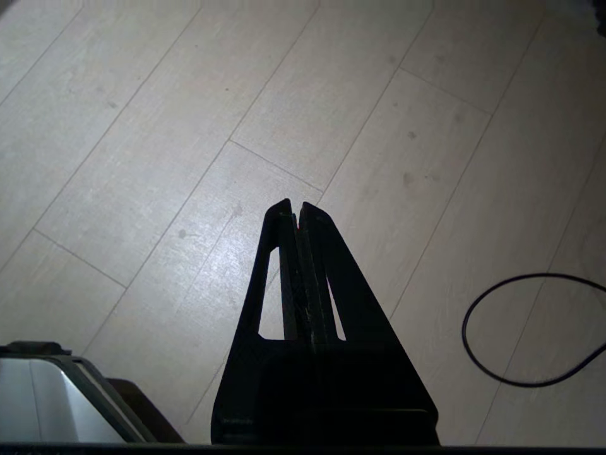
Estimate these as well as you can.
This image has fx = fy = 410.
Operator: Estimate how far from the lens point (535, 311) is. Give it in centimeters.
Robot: 72.3cm
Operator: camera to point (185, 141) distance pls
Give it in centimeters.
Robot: 72.9cm
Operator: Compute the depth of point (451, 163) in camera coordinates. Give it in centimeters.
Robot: 77.3cm
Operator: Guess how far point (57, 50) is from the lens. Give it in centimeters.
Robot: 74.2cm
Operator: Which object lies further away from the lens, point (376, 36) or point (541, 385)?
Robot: point (376, 36)
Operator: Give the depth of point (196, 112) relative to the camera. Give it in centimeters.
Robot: 74.4cm
